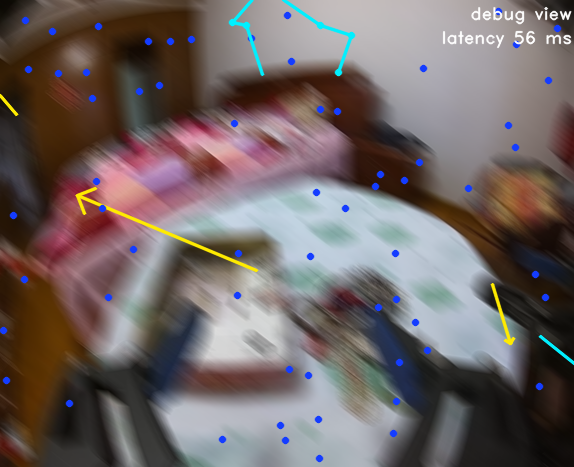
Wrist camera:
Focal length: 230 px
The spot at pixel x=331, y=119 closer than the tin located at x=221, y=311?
no
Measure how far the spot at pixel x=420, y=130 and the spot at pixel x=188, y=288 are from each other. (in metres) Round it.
~1.9 m
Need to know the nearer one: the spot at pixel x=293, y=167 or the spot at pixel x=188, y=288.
Looks like the spot at pixel x=188, y=288.
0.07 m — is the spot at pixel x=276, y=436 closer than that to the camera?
no
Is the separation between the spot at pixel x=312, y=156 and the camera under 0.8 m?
no
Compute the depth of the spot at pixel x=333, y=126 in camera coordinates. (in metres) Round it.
Roughly 1.7 m from the viewpoint.
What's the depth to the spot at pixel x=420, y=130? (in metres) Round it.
About 1.5 m.
